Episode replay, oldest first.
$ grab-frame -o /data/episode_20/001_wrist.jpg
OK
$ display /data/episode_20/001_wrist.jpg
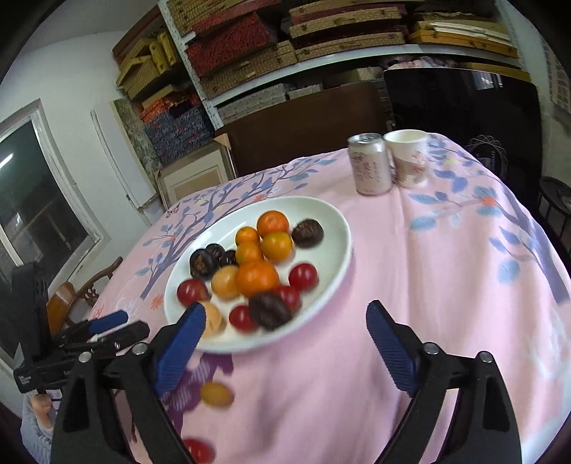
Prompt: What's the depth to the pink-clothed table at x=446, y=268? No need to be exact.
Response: I'd estimate 0.18 m.

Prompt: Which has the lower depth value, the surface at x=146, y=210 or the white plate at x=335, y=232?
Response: The white plate at x=335, y=232 is nearer.

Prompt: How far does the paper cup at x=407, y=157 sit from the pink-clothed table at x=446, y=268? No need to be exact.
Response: About 0.18 m apart.

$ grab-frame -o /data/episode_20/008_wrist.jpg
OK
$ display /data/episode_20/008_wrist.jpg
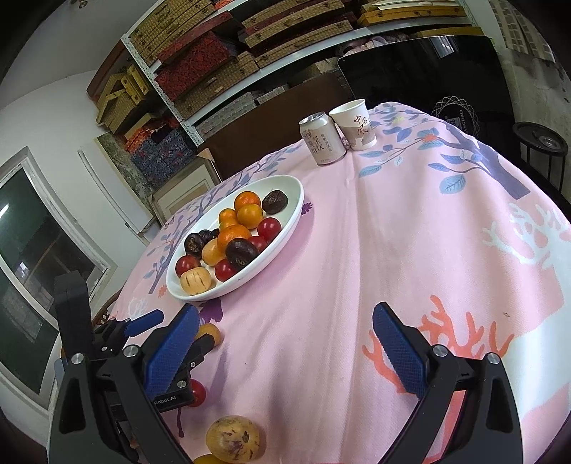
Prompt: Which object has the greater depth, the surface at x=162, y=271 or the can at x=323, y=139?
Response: The surface at x=162, y=271 sits farther back.

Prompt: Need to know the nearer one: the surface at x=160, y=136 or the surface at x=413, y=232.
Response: The surface at x=413, y=232, it seems.

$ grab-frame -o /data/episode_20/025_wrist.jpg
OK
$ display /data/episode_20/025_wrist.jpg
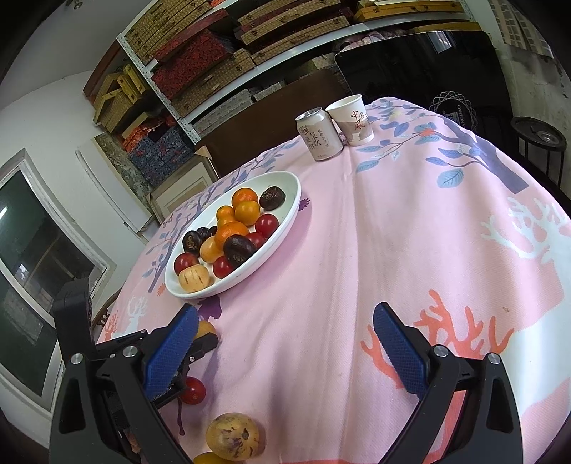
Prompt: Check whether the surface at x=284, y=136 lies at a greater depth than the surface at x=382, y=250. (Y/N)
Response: Y

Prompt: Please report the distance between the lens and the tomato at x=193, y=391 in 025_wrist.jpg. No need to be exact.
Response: Around 0.16 m.

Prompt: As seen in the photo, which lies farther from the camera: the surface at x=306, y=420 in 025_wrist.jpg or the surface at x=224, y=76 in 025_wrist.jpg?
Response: The surface at x=224, y=76 in 025_wrist.jpg is farther.

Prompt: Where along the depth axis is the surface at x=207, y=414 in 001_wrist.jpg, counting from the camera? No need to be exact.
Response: Depth: 0.15 m.

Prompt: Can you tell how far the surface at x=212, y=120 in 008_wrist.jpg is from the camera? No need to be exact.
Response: The surface at x=212, y=120 in 008_wrist.jpg sits about 1.09 m away.

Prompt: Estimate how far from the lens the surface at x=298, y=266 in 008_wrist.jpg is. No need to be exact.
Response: I'd say 0.24 m.

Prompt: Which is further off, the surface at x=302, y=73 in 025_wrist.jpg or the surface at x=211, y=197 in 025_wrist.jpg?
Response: The surface at x=302, y=73 in 025_wrist.jpg.

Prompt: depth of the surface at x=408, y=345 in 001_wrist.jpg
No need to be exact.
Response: It's 0.07 m away.

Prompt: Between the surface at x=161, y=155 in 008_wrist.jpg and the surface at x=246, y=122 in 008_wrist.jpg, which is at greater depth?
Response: I think the surface at x=161, y=155 in 008_wrist.jpg.

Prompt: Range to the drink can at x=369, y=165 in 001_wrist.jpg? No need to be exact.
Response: It's about 0.29 m away.

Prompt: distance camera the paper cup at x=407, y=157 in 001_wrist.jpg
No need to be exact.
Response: It's 0.27 m away.

